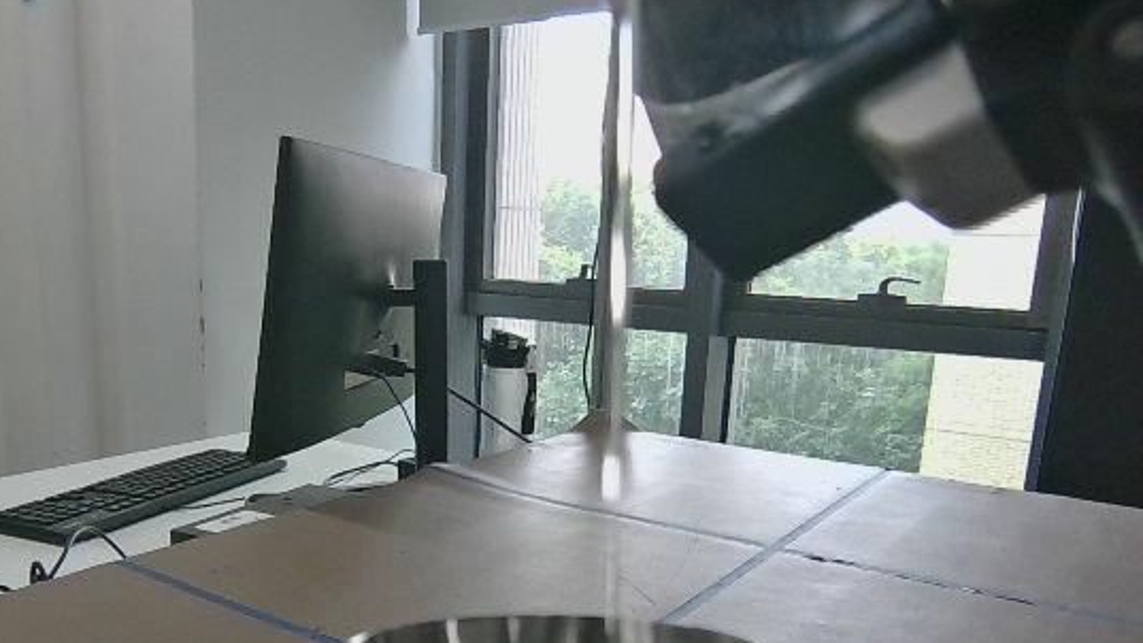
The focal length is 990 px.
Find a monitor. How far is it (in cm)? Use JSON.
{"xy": [356, 216], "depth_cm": 108.6}
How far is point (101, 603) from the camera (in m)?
0.713
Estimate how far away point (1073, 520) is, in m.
1.001
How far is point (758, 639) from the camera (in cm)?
68.8
